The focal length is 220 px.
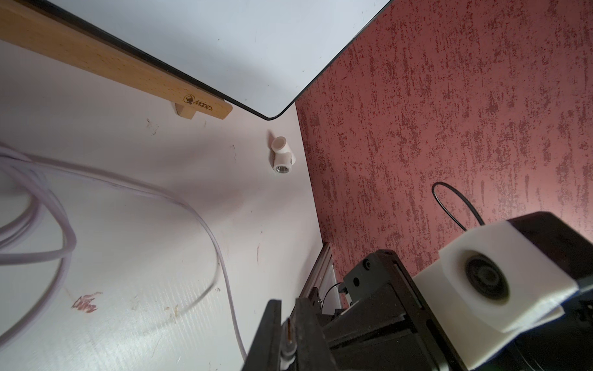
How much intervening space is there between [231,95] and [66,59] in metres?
0.150

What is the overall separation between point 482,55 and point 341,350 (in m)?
0.705

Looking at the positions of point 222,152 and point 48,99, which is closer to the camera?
point 48,99

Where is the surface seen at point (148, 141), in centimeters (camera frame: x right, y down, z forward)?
(-15.2, -4.2, 21.9)

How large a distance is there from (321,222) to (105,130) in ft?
2.186

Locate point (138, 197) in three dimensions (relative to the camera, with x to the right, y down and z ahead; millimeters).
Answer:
(-151, 11, 202)

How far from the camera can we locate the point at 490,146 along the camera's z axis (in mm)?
574

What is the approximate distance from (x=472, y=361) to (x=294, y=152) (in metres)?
0.512

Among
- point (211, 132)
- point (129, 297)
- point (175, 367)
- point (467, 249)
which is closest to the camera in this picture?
point (467, 249)

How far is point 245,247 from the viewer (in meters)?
0.344

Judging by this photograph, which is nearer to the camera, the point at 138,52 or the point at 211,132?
the point at 138,52

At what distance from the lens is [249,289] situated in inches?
13.24

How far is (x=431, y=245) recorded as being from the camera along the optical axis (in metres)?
0.671

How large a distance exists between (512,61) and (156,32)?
727 millimetres

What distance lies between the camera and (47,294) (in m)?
0.139

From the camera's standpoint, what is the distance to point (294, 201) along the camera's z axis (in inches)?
21.59

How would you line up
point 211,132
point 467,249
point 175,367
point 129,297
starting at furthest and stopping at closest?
point 211,132 → point 175,367 → point 129,297 → point 467,249

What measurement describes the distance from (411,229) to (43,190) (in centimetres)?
76.0

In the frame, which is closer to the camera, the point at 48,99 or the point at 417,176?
the point at 48,99

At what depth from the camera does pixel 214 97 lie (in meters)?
0.230

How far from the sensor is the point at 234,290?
12.10 inches

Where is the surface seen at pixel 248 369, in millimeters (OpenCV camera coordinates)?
(-13, 47, 59)

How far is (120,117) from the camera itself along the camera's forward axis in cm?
19.7
